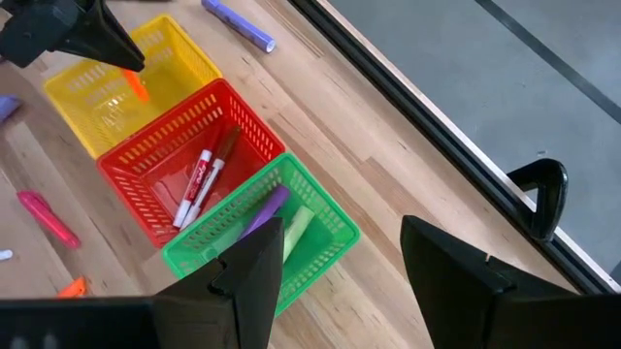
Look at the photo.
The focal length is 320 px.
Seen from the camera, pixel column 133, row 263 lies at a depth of 33.0 cm.
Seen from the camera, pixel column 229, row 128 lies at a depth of 37.3 cm.
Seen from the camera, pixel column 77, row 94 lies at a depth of 34.8 cm.
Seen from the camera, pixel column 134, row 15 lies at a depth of 42.0 cm.
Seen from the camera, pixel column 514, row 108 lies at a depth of 141.1 cm.
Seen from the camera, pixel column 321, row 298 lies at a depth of 33.2 cm.
